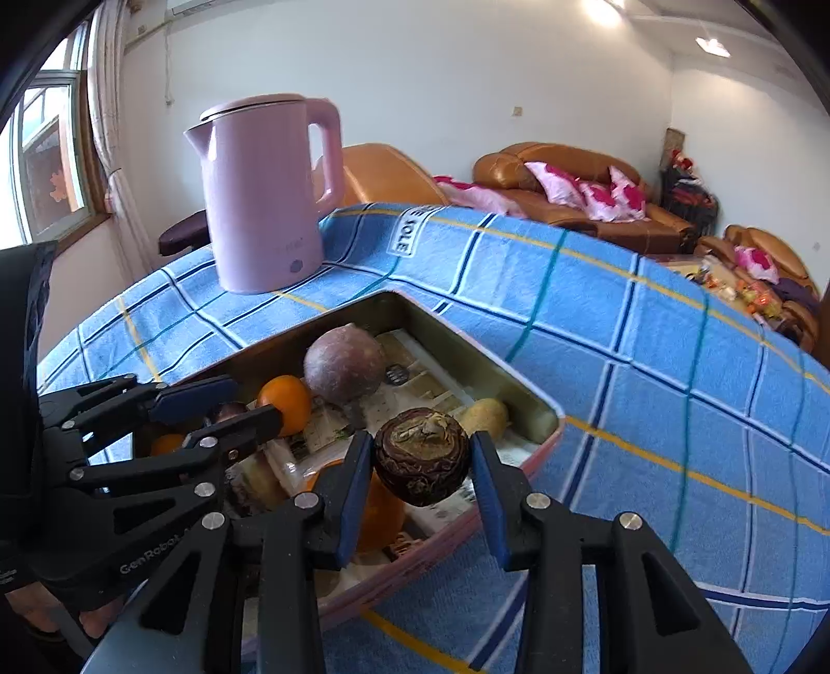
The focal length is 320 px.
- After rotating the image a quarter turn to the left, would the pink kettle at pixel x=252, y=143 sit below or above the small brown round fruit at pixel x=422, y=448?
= below
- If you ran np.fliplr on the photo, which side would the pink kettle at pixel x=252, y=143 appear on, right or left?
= right
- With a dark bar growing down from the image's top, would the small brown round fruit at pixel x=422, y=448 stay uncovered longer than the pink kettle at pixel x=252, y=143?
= yes
